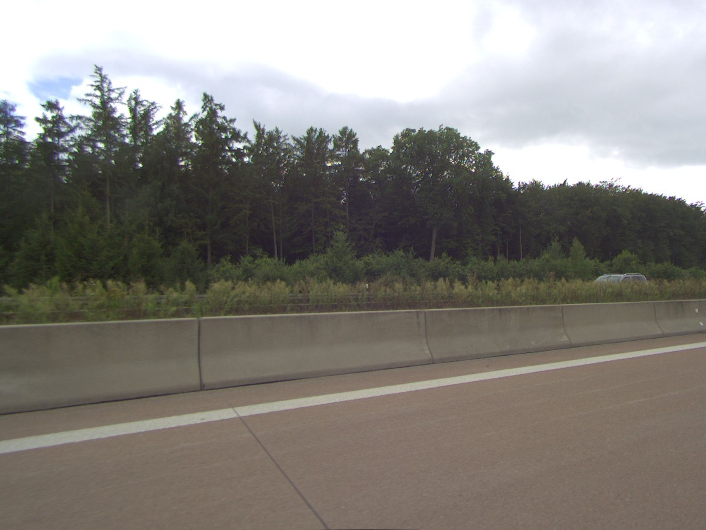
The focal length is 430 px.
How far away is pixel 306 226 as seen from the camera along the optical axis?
69.8 metres

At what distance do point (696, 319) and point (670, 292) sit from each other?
3.10ft

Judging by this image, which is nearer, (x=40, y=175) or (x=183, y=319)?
(x=183, y=319)

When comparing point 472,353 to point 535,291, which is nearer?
point 472,353

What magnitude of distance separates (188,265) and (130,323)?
3539cm

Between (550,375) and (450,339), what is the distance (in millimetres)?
1700

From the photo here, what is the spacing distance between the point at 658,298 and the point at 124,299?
11824mm

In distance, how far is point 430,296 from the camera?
332 inches

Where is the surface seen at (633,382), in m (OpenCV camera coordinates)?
(3.78, 1.52, 5.68)

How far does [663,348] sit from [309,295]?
22.6ft

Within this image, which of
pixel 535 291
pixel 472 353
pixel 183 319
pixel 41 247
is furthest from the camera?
pixel 41 247

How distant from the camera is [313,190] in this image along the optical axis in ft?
239

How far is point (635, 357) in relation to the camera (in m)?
7.42

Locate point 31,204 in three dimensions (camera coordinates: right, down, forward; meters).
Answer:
(-40.90, -7.41, 57.19)

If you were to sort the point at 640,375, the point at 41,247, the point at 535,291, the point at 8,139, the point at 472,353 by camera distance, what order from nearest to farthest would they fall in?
the point at 640,375
the point at 472,353
the point at 535,291
the point at 41,247
the point at 8,139

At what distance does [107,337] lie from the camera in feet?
16.4

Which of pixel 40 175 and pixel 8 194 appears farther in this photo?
pixel 8 194

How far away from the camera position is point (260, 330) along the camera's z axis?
19.1ft

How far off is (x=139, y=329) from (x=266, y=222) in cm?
7431

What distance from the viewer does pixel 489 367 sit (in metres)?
6.31

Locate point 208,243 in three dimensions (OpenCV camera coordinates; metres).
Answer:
(-20.38, -2.90, 62.47)

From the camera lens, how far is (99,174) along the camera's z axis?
68.8 metres

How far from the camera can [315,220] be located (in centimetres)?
7114
